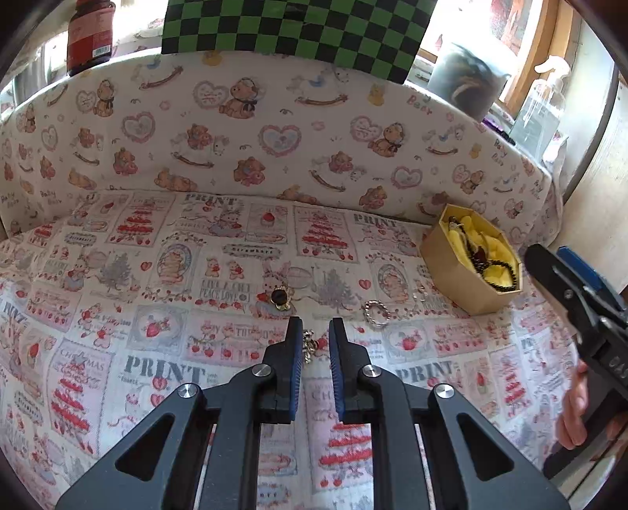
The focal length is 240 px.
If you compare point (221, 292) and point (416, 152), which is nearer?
point (221, 292)

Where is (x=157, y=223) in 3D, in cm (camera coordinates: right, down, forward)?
(-13.9, -3.4, 18.3)

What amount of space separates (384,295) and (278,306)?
0.09 meters

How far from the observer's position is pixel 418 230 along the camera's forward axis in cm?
26.2

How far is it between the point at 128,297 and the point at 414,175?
0.28m

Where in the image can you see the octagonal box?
(469, 259)

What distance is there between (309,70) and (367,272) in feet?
0.56

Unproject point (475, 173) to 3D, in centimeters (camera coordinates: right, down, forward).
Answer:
(19.3, -10.5, 22.4)

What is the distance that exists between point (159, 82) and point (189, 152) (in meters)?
0.07

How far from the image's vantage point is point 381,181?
0.23 m

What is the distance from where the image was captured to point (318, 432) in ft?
0.37

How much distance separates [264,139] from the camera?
0.611 feet

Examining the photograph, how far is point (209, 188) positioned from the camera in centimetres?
21.8

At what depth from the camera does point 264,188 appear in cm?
22.9

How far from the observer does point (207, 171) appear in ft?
0.67

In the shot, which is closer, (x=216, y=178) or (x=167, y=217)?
(x=167, y=217)

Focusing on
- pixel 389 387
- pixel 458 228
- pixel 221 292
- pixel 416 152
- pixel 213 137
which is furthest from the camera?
pixel 458 228

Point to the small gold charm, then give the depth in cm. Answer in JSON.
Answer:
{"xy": [309, 346], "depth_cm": 14.8}

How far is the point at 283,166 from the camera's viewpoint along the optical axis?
0.21 m
